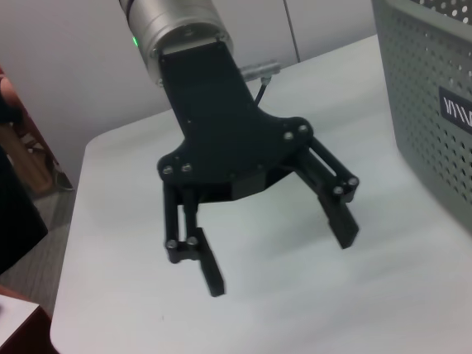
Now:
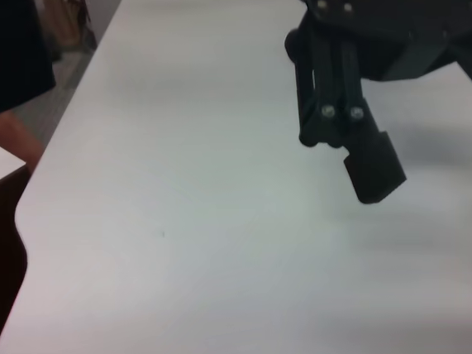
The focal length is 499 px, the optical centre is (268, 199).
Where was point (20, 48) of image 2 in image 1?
[12, 212]
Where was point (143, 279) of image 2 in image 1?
[157, 353]
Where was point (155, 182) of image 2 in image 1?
[148, 282]
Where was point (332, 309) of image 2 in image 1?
[293, 329]
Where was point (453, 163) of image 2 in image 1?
[358, 200]
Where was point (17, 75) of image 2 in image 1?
[15, 234]
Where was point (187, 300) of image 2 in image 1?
out of view
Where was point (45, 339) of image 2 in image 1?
out of view
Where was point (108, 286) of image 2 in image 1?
out of view
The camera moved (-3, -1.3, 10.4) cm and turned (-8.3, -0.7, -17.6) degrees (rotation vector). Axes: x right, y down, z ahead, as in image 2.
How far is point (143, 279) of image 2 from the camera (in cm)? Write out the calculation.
Match in image 1: (157, 353)
Lens distortion: small
Without the rotation = (157, 353) rotated by (8.3, 0.7, 17.6) degrees = (137, 239)
Shift in y = 239 - 279 = -40 px
Pixels from centre = 239 - 199 = 40 px
Depth = (focal length · move down - pixels from centre · move ahead) / shift = (499 · (-1.3) - 40 · 10.4) / (-40) = (-648.7 - 416) / (-40) = -1064.7 / (-40) = 26.6 cm
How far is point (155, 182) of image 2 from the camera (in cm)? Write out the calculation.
Match in image 1: (148, 282)
Lens distortion: small
Without the rotation = (148, 282) rotated by (8.3, 0.7, 17.6) degrees = (147, 171)
Shift in y = 171 - 182 = -11 px
Pixels from centre = 171 - 199 = -28 px
Depth = (focal length · move down - pixels from centre · move ahead) / shift = (499 · (-1.3) - (-28) · 10.4) / (-11) = (-648.7 - (-291.2)) / (-11) = -357.5 / (-11) = 32.5 cm
